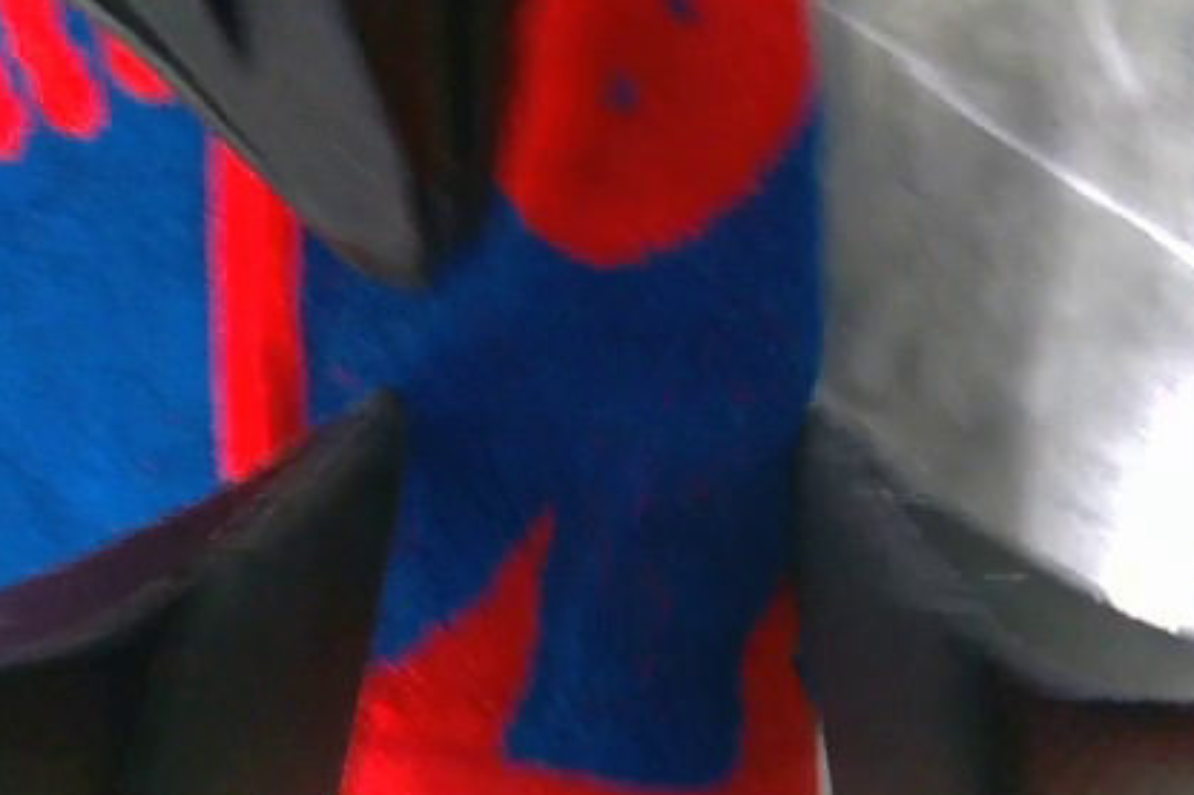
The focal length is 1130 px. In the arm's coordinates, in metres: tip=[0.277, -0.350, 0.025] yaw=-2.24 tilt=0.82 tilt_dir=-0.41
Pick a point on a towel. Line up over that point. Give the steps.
Towel: at (24, 317)
Spot straight below the gripper: (591, 427)
Gap right in the picture ~ -0.094 m
Gap up in the picture ~ 0.011 m
Picture right, in the arm's axes = (cos(yaw), sin(yaw)) = (cos(-2.24), sin(-2.24)) = (-0.620, -0.784)
Picture up, in the arm's axes = (-sin(yaw), cos(yaw)) = (0.784, -0.620)
Move = gap right * picture right + gap up * picture up = -0.094 * (-0.620, -0.784) + 0.011 * (0.784, -0.620) = (0.067, 0.067) m
Target = tip + move = (0.277, -0.350) + (0.067, 0.067) = (0.344, -0.283) m
Distance to move = sqrt(0.067**2 + 0.067**2) = 0.095 m
Lined up to begin with (within 0.02 m)? 0.095 >= 0.02, so no
